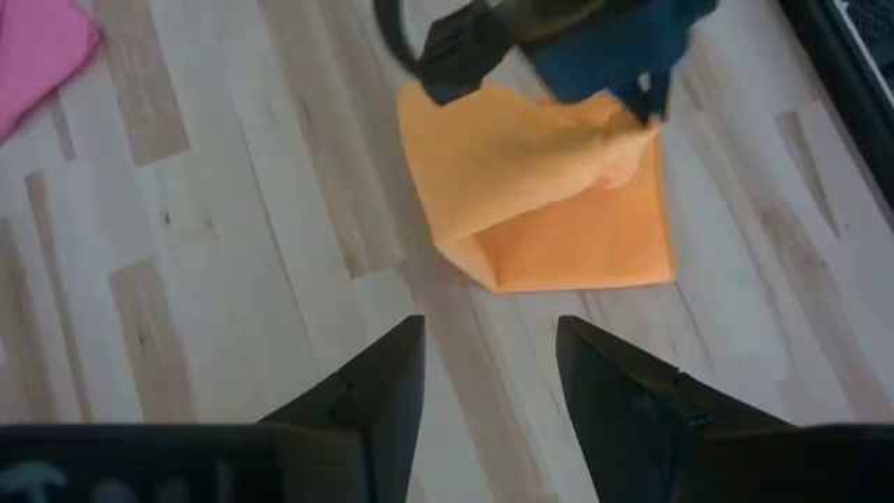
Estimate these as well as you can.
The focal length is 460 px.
Q: Forward gap along the gripper's axis between gripper tips and the orange cloth towel near <538, 172>? No need to be exact. Tell me briefly.
A: Estimated 16 centimeters.
Q: distance left right from fingers to the orange cloth towel near <538, 172>? No need to be exact. Tell me briefly.
A: About 4 centimeters right.
